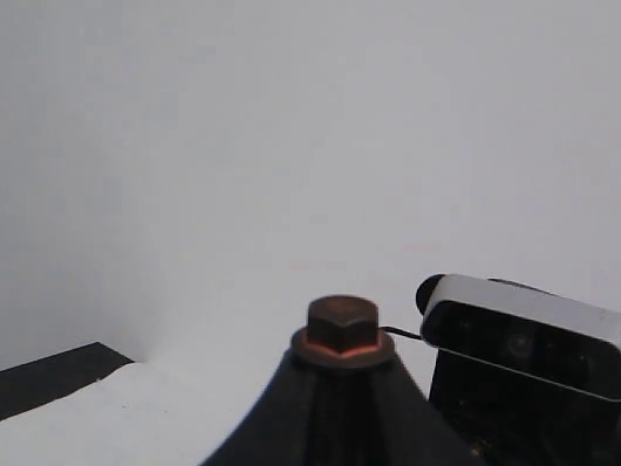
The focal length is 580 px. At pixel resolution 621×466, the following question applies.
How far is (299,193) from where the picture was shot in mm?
731

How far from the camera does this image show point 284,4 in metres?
0.705

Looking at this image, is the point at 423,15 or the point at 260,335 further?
the point at 260,335

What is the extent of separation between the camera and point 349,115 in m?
0.695

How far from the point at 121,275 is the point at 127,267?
0.053ft

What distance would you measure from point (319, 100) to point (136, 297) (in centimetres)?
38.3

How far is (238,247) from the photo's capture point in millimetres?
770

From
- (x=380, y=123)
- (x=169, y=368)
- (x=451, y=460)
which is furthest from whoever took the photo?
(x=169, y=368)

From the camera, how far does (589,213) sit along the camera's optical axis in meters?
0.616

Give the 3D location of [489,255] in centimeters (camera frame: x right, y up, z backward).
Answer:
(20.5, -2.6, -65.7)

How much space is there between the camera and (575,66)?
59.7 cm

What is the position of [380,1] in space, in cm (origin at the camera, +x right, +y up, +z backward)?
(8.0, 26.7, -66.4)

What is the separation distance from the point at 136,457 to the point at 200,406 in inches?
6.35

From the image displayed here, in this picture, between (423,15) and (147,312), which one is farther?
(147,312)

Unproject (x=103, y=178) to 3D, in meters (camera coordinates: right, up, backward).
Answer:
(-0.288, 0.076, -0.821)

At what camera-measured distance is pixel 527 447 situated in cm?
22.3

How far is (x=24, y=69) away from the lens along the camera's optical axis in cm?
84.1

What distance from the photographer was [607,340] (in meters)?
0.184

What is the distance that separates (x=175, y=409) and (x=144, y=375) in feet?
0.271

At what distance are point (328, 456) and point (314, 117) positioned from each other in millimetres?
630

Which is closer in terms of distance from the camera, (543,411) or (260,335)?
(543,411)

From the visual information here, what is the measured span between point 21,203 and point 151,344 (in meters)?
0.285

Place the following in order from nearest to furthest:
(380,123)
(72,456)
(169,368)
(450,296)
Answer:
(450,296) < (72,456) < (380,123) < (169,368)
